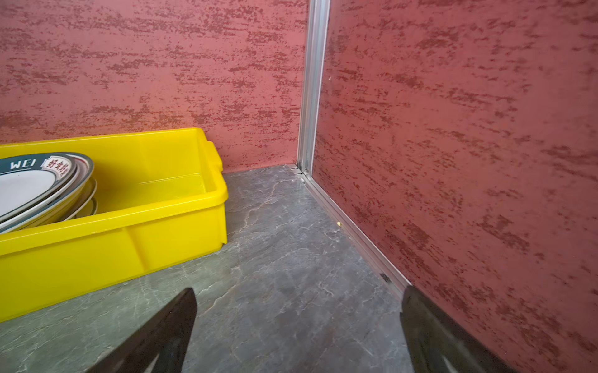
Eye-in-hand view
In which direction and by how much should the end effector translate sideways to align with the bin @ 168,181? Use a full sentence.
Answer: The left/right displacement of the bin @ 168,181 relative to the tool tip is 25.5 cm left.
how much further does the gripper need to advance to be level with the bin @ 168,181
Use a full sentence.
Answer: To be level with the bin @ 168,181, the gripper must still advance 31.0 cm.
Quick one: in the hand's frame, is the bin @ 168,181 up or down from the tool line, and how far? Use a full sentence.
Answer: The gripper's vertical error to the bin @ 168,181, expressed in its own frame, is 9.6 cm down.
